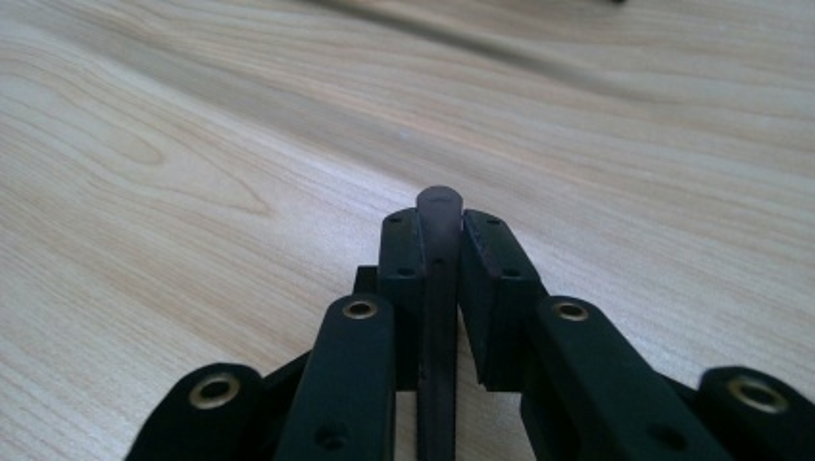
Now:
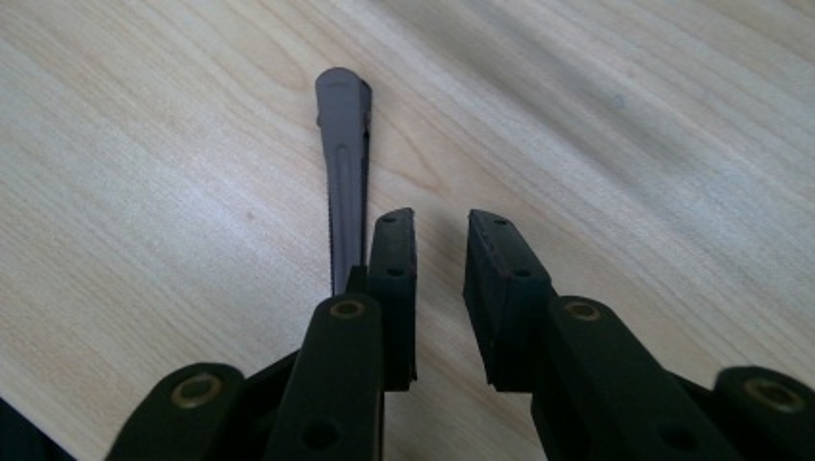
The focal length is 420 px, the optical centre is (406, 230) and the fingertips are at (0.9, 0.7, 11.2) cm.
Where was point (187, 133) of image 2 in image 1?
[47, 206]
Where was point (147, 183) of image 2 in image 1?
out of view
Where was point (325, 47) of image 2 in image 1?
[180, 135]
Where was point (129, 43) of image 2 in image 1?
[13, 153]
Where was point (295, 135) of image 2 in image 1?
[145, 193]
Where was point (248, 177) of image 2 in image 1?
[97, 231]
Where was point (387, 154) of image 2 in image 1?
[223, 195]
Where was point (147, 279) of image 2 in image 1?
out of view
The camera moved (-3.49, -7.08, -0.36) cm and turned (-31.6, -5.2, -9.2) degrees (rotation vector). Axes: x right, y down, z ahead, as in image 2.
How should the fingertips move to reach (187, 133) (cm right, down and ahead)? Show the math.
Match in image 1: (47, 206)
Lens distortion: small
With the camera's turn undone = (47, 206) rotated by (31.6, 5.2, 9.2) degrees = (60, -120)
Shift in y = -120 − 133 = -253 px
Pixels from centre = -120 − 230 = -350 px
Depth = (focal length × move down − pixels from centre × move ahead) / shift = (420 × (-7.08) − (-350) × (-0.36)) / (-253) = (-2973.6 − 126) / (-253) = -3099.6 / (-253) = 12.3 cm
Right of the camera = (x − centre x) × depth / focal length = (187 − 406) × 12.3 / 420 = -6.4 cm
Down from the camera = (y − centre y) × depth / focal length = (133 − 230) × 12.3 / 420 = -2.8 cm
Offset = (right, down, depth) − fingertips = (-6.4, -2.8, 12.3) − (0.9, 0.7, 11.2) = (-7.3, -3.5, 1.1) cm
Between the fingers? no
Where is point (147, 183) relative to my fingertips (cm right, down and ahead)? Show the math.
Match in image 1: out of view, so can't triangulate
Depth ≈ 12.5 cm
Right of the camera = (x − centre x) × depth / focal length = (147 − 406) × 12.5 / 420 = -7.7 cm
Down from the camera = (y − centre y) × depth / focal length = (183 − 230) × 12.5 / 420 = -1.4 cm
Offset = (right, down, depth) − fingertips = (-7.7, -1.4, 12.5) − (0.9, 0.7, 11.2) = (-8.6, -2.1, 1.3) cm
Between the fingers? no
